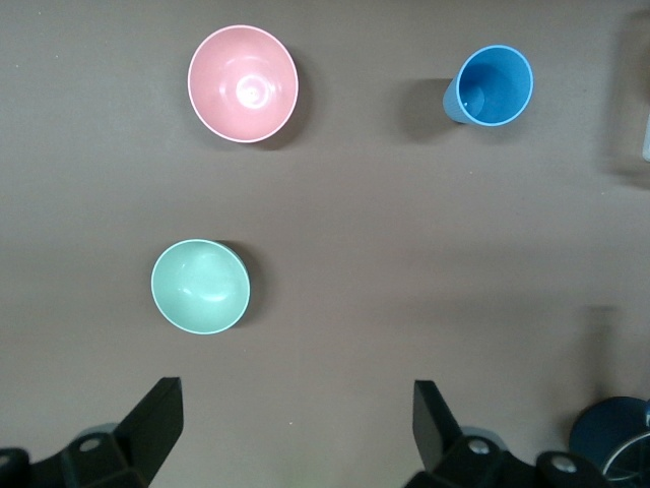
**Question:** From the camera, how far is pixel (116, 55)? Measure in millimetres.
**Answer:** Looks like 528 mm.

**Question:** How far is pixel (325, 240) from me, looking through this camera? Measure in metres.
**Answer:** Roughly 0.577 m.

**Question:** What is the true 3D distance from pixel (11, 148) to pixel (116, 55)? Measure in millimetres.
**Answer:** Just about 206 mm.

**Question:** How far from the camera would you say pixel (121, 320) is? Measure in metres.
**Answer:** Pixel (121, 320) sits about 0.612 m away.

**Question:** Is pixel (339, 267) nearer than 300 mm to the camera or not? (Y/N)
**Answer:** N

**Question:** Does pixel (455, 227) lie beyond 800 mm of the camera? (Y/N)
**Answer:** N

